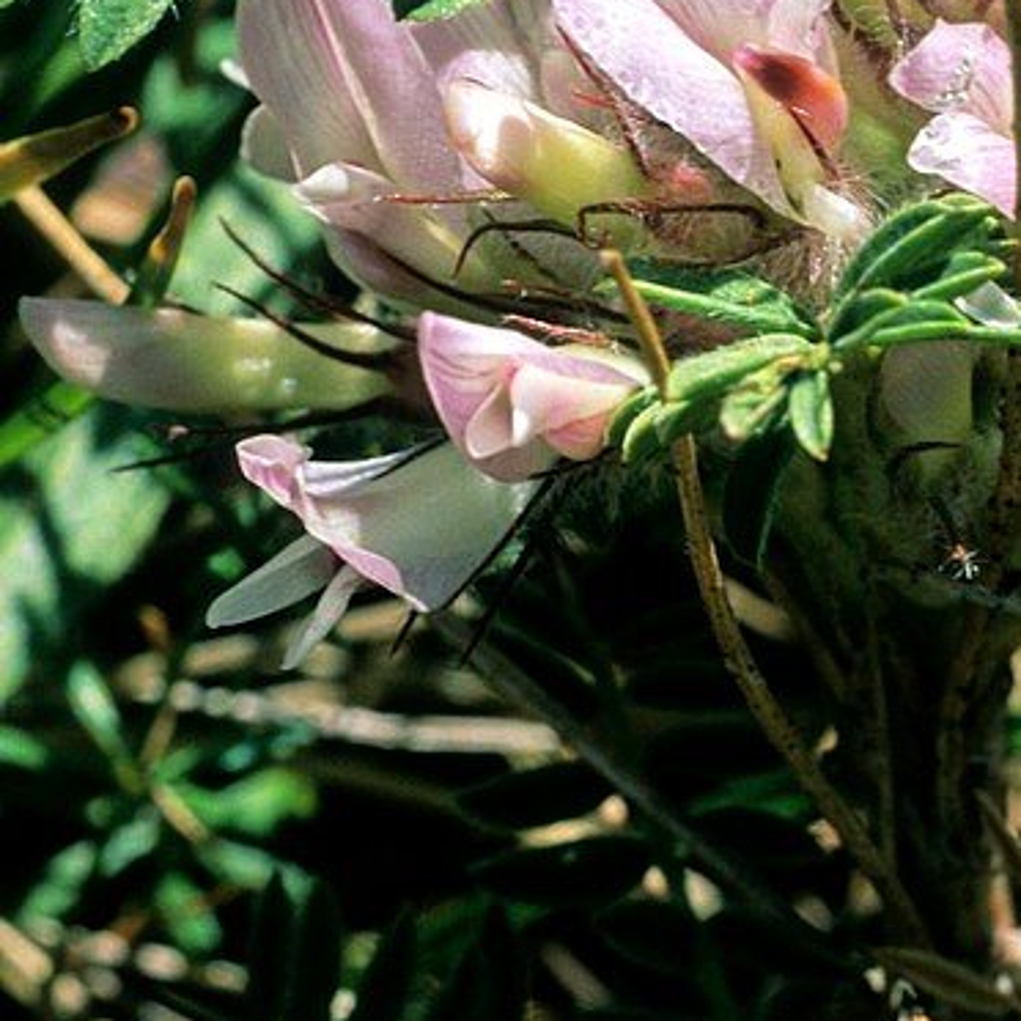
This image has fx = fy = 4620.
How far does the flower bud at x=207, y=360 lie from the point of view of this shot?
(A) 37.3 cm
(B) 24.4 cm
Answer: B
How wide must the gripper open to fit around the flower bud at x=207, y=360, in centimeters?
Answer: 0.5 cm
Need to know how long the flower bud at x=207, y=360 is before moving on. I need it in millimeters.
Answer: 19 mm
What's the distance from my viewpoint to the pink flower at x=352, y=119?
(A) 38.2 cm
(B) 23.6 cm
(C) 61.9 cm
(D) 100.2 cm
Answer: B
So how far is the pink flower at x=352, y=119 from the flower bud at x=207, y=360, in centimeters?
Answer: 1.7 cm
